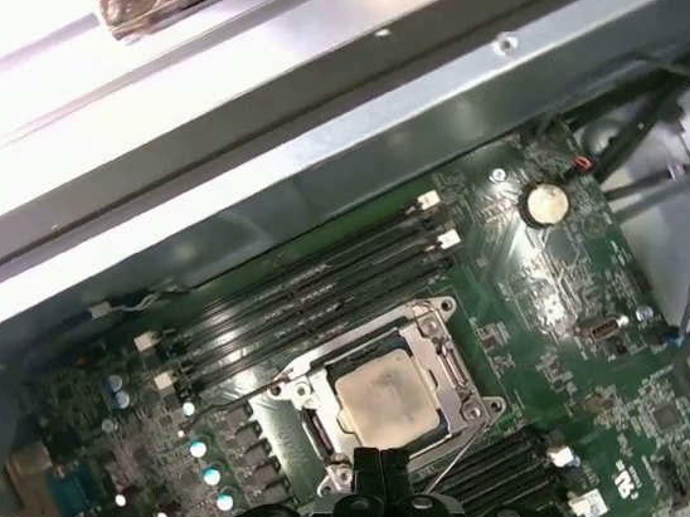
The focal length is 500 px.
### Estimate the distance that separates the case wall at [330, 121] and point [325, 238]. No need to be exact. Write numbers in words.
Six inches

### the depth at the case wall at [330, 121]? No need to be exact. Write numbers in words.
Four inches

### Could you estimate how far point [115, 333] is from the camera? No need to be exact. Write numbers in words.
Ten inches

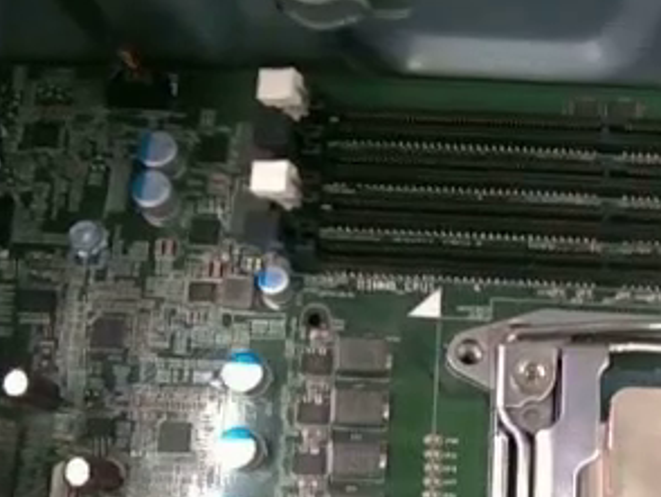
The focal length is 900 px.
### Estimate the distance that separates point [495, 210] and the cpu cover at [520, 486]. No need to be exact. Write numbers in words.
Two inches

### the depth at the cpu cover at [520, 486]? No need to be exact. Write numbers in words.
Seven inches

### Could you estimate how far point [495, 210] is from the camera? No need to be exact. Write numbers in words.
Seven inches

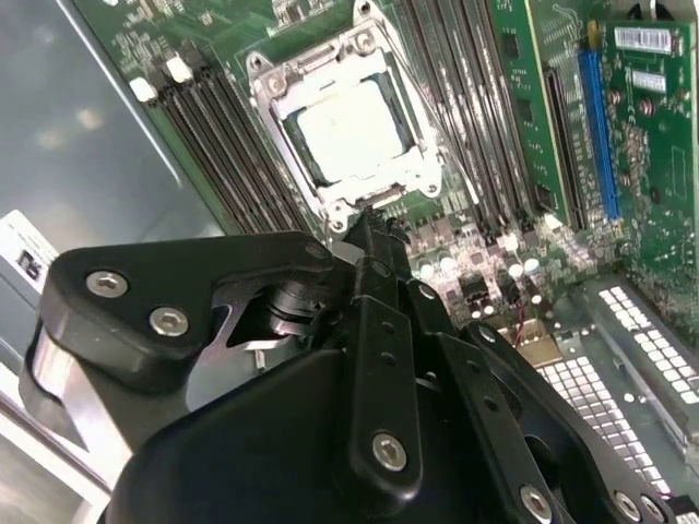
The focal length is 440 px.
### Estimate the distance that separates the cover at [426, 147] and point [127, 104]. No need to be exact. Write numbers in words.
Six inches

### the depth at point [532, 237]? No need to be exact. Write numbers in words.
Nine inches

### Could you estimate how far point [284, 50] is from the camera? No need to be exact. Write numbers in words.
Eight inches

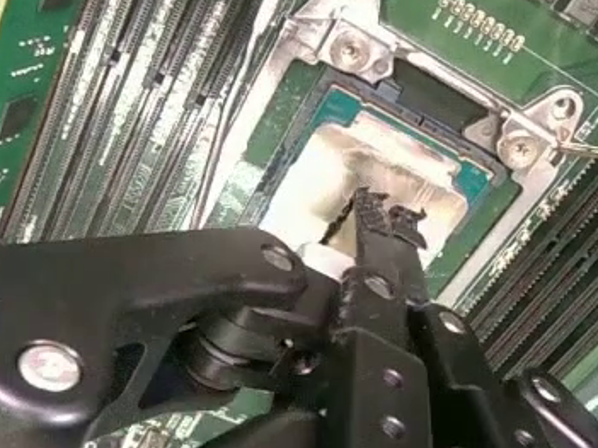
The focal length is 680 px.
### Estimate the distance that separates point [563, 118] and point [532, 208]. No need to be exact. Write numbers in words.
One inch

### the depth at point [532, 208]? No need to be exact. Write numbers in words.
Seven inches

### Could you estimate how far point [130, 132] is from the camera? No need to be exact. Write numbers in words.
Six inches

